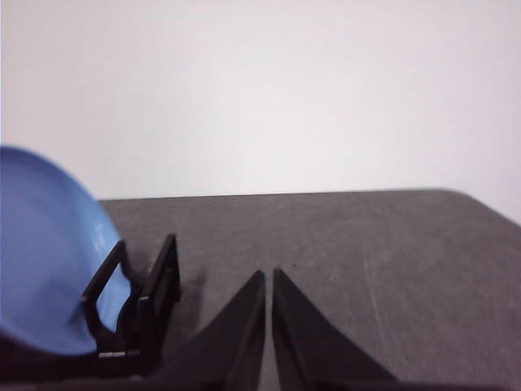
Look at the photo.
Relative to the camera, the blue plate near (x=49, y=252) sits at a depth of 0.35 m.
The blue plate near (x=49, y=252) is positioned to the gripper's left.
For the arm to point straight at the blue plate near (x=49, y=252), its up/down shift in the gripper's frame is 0.10 m down.
